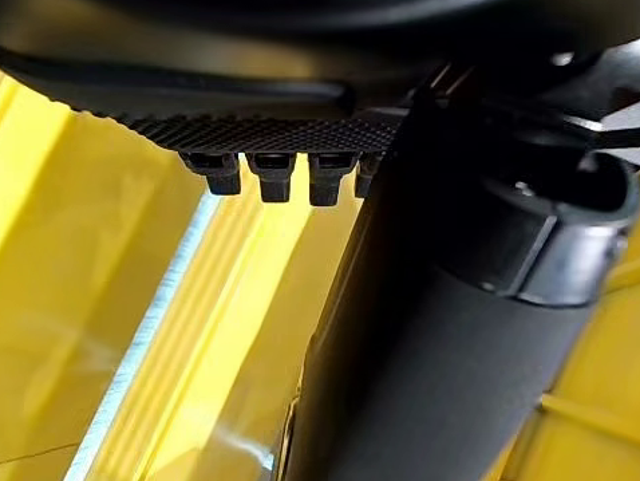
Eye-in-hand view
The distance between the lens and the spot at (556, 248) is 53 mm.
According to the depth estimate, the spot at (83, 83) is 63 mm from the camera.
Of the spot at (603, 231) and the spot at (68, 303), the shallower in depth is the spot at (603, 231).
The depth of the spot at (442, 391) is 67 mm.
